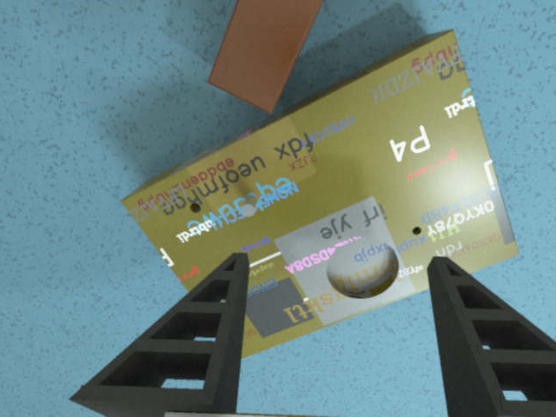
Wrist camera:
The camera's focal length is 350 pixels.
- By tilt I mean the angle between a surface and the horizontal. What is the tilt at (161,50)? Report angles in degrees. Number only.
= 0
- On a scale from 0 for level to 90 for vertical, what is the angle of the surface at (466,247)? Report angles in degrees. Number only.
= 0
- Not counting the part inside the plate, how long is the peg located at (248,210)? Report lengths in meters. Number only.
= 0.01
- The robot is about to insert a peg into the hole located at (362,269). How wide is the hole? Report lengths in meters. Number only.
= 0.03
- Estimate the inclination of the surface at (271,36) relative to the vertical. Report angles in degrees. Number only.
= 90
